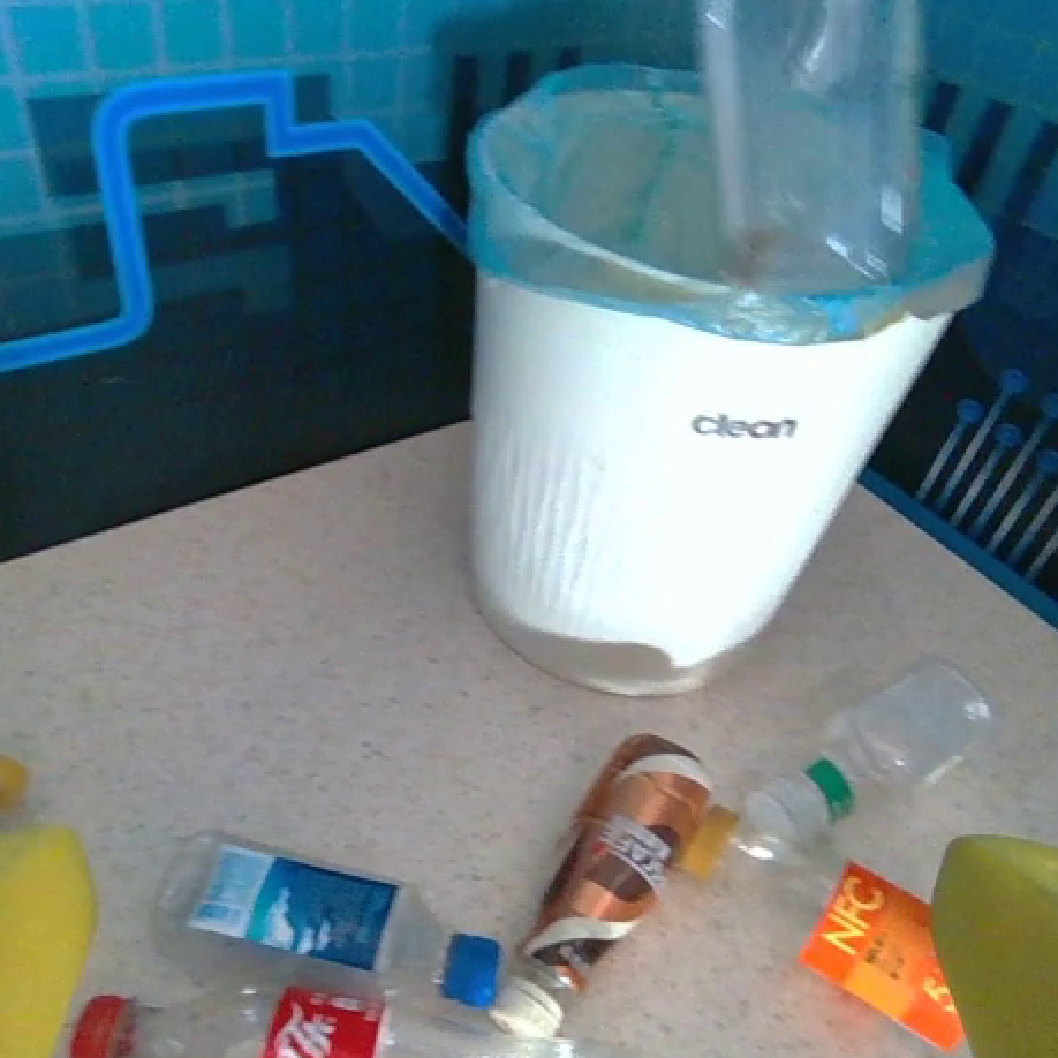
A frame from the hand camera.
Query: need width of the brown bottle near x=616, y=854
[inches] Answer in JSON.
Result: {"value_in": 1.9}
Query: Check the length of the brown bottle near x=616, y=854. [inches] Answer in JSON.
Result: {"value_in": 6.5}
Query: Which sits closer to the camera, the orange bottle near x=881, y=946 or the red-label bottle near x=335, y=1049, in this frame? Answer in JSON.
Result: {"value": "red-label bottle"}
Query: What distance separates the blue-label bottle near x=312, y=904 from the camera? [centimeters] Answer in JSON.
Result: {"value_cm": 41.1}
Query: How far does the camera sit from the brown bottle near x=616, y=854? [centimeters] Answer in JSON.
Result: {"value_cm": 44.6}
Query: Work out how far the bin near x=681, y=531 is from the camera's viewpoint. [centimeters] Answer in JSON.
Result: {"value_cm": 47.3}
